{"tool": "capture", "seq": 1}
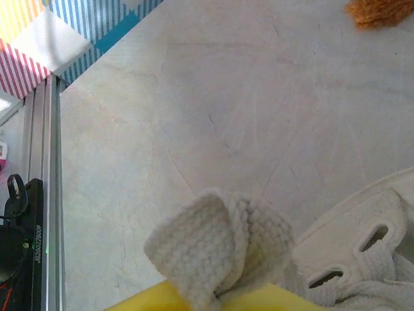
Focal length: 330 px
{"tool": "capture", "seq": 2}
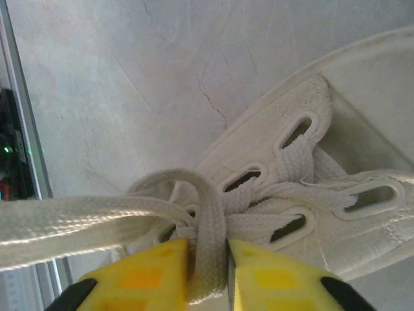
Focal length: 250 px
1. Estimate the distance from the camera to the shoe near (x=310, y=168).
9.9 cm from the camera.
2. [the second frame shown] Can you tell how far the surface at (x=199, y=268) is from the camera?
That's 8.4 cm.
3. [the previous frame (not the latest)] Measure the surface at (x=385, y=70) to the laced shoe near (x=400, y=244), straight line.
Just about 14.1 cm.
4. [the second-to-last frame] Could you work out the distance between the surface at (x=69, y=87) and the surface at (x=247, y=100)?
They're about 33.0 cm apart.
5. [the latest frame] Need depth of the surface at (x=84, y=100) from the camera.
It's roughly 27.2 cm from the lens.
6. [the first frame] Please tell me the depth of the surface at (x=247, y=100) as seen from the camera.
Somewhere near 29.8 cm.
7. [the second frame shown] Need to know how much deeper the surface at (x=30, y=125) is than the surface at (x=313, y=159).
Something like 23.0 cm.
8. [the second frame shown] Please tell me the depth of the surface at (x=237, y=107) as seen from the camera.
17.8 cm.
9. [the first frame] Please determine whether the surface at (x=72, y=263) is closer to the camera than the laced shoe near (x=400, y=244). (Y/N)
N
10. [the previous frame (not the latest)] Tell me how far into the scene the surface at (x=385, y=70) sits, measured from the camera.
About 23.7 cm from the camera.
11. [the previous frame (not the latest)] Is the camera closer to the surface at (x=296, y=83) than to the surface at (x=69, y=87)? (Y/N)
Y
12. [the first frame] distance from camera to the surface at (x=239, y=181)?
Around 26.8 cm.
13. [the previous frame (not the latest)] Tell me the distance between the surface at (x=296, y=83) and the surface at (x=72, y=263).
Close to 28.2 cm.
